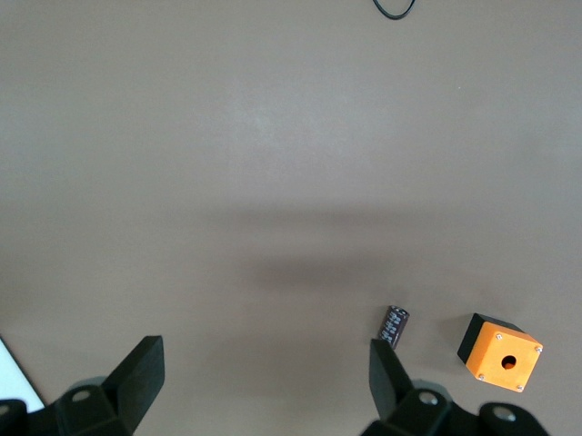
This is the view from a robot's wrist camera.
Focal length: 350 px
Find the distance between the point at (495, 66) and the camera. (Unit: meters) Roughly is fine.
0.49
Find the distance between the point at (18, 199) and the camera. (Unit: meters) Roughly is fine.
0.54
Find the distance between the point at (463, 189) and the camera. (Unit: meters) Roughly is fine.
0.52
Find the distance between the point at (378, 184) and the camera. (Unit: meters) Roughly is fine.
0.52
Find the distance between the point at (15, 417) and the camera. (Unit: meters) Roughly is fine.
0.10
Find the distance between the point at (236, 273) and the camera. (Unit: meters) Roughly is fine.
0.55
